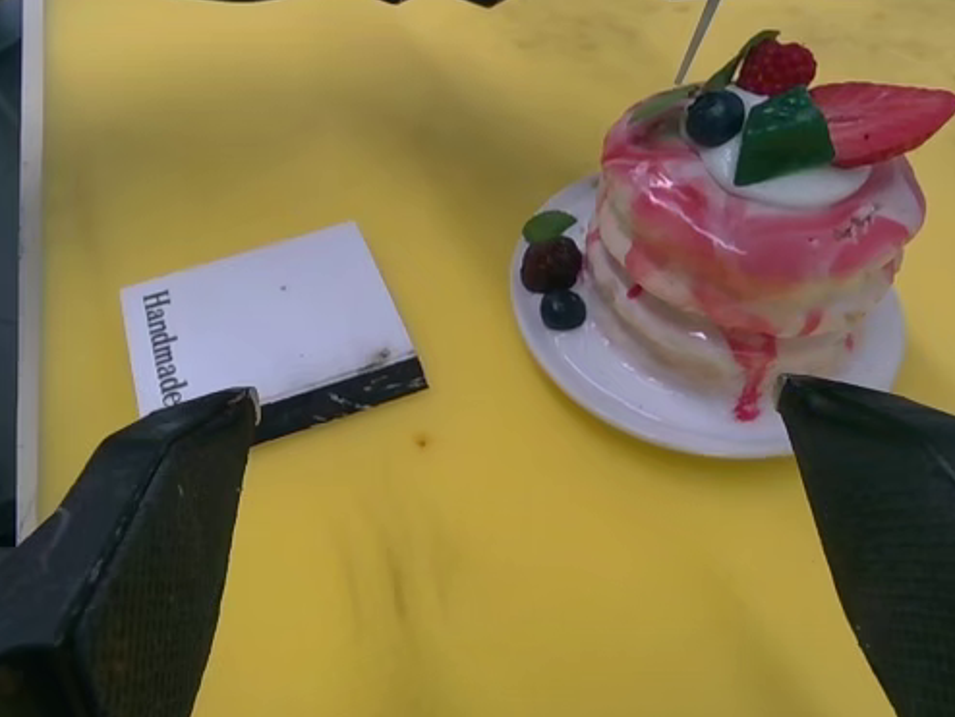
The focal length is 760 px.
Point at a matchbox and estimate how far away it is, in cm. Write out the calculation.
Location: (269, 327)
Endpoints: (133, 382), (395, 305)
Apparent size = sqrt((395 - 133)^2 + (382 - 305)^2) = 273 px
Real size ≈ 8.5 cm
Depth = focal length * real size / apparent size = 760 * 8.5 / 273 = 23.7 cm
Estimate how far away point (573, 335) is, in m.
0.23
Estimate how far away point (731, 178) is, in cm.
18.8
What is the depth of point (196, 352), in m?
0.24
